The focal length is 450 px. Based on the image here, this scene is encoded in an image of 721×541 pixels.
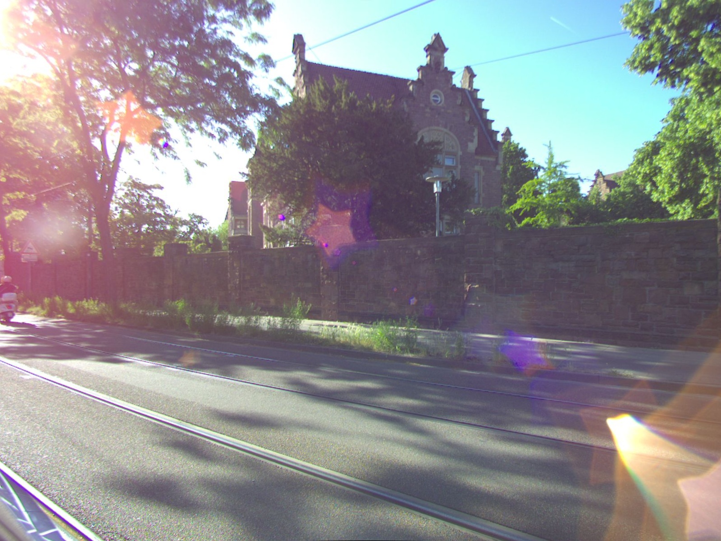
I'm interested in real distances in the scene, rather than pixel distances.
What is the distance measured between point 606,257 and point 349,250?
6.72 m

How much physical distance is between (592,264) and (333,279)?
701cm

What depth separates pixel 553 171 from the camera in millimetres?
42482

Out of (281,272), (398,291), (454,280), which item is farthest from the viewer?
(281,272)

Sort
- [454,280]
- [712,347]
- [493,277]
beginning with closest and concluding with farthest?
1. [712,347]
2. [493,277]
3. [454,280]

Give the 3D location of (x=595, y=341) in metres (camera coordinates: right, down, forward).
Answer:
(4.63, 1.36, 8.76)

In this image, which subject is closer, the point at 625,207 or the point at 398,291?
the point at 398,291

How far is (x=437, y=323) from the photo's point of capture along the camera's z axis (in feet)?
36.2

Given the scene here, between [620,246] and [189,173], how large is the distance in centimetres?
1751

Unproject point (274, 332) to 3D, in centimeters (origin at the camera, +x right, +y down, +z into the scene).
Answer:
(-186, 131, 983)

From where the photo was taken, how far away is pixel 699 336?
7.77 m

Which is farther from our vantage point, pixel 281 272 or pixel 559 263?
pixel 281 272

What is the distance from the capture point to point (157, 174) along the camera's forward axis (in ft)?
67.1

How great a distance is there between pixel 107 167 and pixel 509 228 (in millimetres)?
12830

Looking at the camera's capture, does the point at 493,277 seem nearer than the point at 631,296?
No

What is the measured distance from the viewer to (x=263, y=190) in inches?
788

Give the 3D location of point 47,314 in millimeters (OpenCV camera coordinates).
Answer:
(-12824, 1724, 18670)

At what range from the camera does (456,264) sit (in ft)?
35.6

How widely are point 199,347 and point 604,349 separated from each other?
8.37 meters

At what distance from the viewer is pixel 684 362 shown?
6910mm

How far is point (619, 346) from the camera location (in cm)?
837

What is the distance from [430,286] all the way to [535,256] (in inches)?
106

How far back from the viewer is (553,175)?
44.3m
